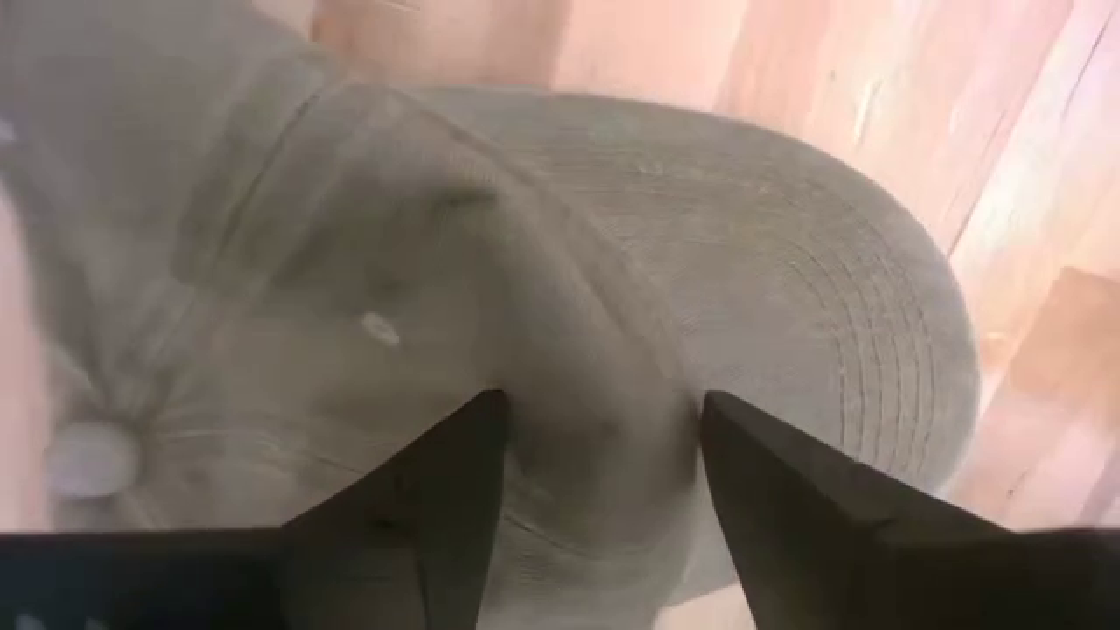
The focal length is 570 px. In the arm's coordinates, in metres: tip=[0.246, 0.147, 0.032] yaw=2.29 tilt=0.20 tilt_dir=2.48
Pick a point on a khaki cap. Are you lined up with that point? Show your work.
Khaki cap: pixel (578, 333)
Going straight down, the gripper lands at: (592, 383)
Offset right in the image ≈ -0.003 m
Offset up in the image ≈ 0.010 m
Image right, in the arm's axes = (cos(yaw), sin(yaw)) = (cos(2.29), sin(2.29)) = (-0.659, 0.752)
Image up, in the arm's axes = (-sin(yaw), cos(yaw)) = (-0.752, -0.659)
Move = offset right · image right + offset up · image up = -0.003 · (-0.659, 0.752) + 0.010 · (-0.752, -0.659) = (-0.006, -0.009) m
New position = tip + move = (0.246, 0.147) + (-0.006, -0.009) = (0.240, 0.138) m
Distance to move = √((-0.006)² + (-0.009)²) = 0.011 m
Lined up (within 0.02 m)? 0.011 < 0.02, so yes
